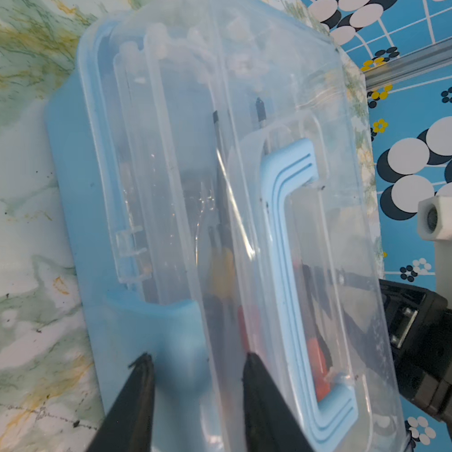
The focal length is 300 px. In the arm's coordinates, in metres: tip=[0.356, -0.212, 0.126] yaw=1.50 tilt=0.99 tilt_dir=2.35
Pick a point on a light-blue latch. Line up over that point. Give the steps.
Light-blue latch: at (177, 333)
Where the gripper would land: (195, 370)
Error right in the image ≈ -0.006 m
Error up in the image ≈ 0.011 m
Image right, in the arm's axes = (cos(yaw), sin(yaw)) = (cos(1.50), sin(1.50)) = (0.071, 0.997)
Image up, in the arm's axes = (-sin(yaw), cos(yaw)) = (-0.997, 0.071)
Move = error right * image right + error up * image up = -0.006 * (0.071, 0.997) + 0.011 * (-0.997, 0.071) = (-0.011, -0.005) m
Target = tip + move = (0.356, -0.212) + (-0.011, -0.005) = (0.345, -0.217) m
Distance to move = sqrt((-0.011)^2 + (-0.005)^2) = 0.012 m
Lined up already (within 0.02 m)? 0.012 < 0.02, so yes
